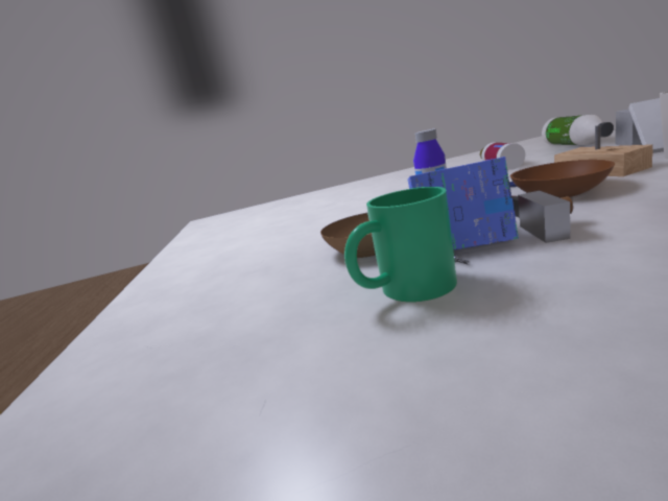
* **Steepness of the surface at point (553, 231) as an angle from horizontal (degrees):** 90 deg
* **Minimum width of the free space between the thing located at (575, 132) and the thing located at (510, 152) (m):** 0.158m
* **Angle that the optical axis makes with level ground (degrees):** 17 deg
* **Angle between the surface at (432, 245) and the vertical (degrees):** 0 deg
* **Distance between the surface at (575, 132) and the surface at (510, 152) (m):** 0.209m
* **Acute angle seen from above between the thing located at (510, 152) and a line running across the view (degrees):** 89 deg
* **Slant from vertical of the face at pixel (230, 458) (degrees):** 90 deg
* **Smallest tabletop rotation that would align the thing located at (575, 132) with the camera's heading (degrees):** 1 deg
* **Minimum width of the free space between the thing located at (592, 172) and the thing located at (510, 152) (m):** 0.185m
